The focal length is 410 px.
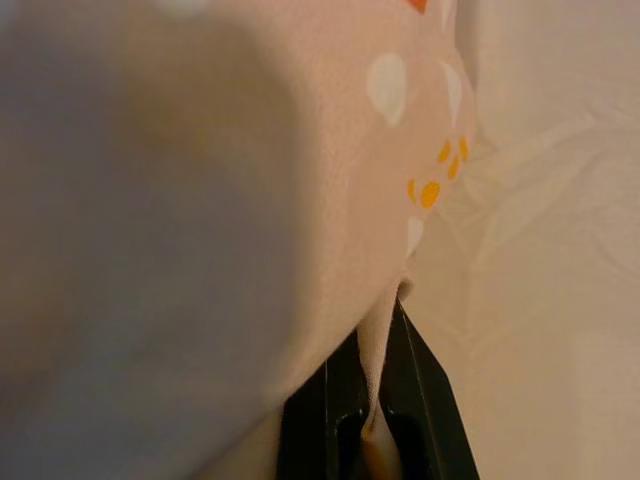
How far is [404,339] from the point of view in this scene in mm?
76

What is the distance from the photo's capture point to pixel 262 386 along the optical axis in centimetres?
6.8

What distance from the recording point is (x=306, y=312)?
6.5 centimetres

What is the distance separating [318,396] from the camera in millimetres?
68

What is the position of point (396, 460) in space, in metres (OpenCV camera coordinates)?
(0.013, 0.039, 0.069)

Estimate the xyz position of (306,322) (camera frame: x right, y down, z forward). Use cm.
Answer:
(-0.2, 1.4, 6.6)

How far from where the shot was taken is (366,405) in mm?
68

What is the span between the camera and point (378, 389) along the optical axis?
0.070 metres

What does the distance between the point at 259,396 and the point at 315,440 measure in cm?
1.2

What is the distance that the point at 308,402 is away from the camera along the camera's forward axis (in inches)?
2.64

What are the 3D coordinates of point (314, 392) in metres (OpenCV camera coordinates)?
(-0.001, 0.027, 0.068)

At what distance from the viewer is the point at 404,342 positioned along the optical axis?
0.076 metres

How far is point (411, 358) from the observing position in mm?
74
